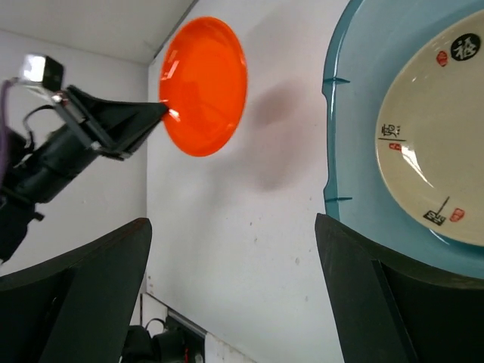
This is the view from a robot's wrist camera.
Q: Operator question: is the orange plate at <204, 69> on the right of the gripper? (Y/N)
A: N
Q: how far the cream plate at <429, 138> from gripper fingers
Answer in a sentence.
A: The cream plate at <429, 138> is located 167 mm from the end effector's fingertips.
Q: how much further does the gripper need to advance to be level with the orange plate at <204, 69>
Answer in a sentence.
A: The orange plate at <204, 69> lies ahead of the gripper tips, along the gripper axis, by 218 mm.
